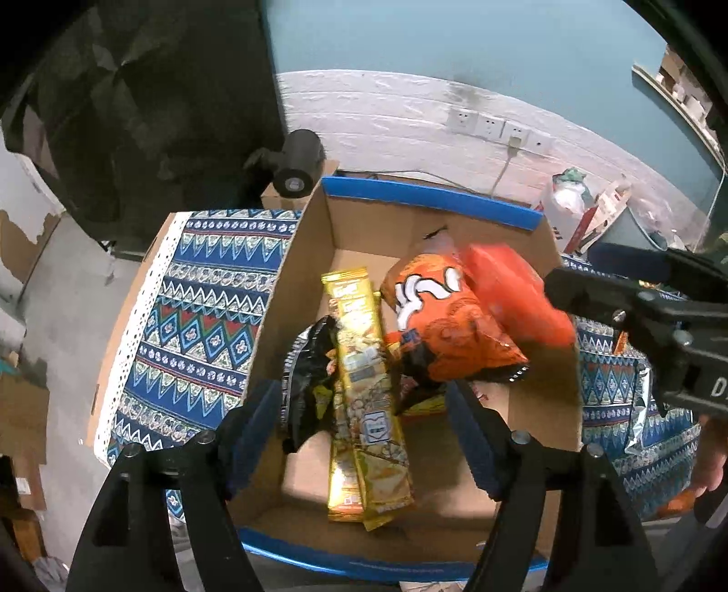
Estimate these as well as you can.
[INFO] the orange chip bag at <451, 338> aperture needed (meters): 0.065
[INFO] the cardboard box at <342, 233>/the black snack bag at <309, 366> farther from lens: cardboard box
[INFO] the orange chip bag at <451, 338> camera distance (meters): 0.172
